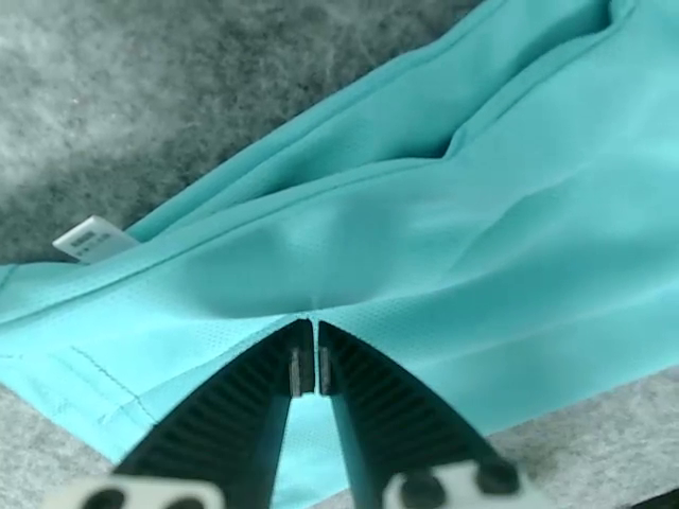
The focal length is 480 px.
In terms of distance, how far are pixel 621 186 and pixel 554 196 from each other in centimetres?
1.8

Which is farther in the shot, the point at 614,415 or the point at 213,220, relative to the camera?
the point at 614,415

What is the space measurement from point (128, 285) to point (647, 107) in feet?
0.431

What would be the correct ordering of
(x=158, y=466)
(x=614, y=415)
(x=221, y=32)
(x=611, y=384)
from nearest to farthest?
(x=158, y=466)
(x=221, y=32)
(x=611, y=384)
(x=614, y=415)

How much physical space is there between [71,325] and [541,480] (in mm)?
214

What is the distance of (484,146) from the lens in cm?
11.1

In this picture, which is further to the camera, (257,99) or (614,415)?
(614,415)

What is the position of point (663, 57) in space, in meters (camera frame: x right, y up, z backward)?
(0.071, 0.043, -0.104)

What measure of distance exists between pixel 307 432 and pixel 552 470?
0.125 meters

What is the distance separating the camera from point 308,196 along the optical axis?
0.114 metres

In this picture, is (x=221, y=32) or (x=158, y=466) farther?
(x=221, y=32)

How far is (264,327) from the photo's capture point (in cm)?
14.1

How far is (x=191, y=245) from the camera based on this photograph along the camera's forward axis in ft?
0.386

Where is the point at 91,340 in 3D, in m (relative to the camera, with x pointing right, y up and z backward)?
(-0.069, -0.024, -0.134)

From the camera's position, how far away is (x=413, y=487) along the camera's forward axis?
0.074 metres

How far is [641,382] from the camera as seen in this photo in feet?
0.625

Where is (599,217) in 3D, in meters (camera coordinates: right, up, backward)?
(0.072, 0.010, -0.133)

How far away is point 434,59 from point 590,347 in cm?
11.4

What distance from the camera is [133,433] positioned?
16.1 cm

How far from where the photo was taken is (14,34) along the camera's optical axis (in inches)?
3.93

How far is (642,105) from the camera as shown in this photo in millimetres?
110

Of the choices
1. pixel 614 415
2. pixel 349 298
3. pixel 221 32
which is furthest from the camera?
pixel 614 415

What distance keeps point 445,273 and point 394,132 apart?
45mm
